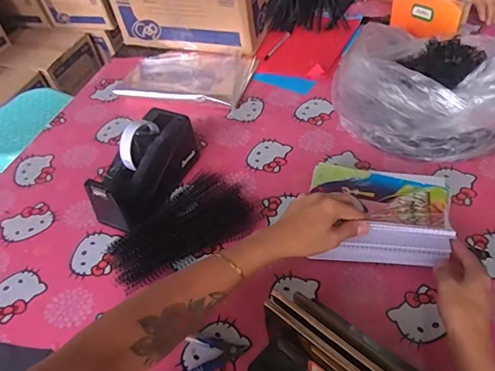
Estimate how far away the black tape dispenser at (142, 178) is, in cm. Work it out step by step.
Opposite edges: (183, 114), (101, 224)
Actual size ≈ 21.9 cm
Apparent size = √((183 − 101)² + (224 − 114)²) = 137 px
Focal length ≈ 410 px
Distance = focal length × actual size ÷ apparent size = 410 × 21.9 ÷ 137 = 65.5 cm
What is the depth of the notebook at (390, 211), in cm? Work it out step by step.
Opposite edges: (309, 190), (449, 199)
Actual size ≈ 20.8 cm
Apparent size = √((449 − 309)² + (199 − 190)²) = 140 px
Distance = focal length × actual size ÷ apparent size = 410 × 20.8 ÷ 140 = 60.9 cm
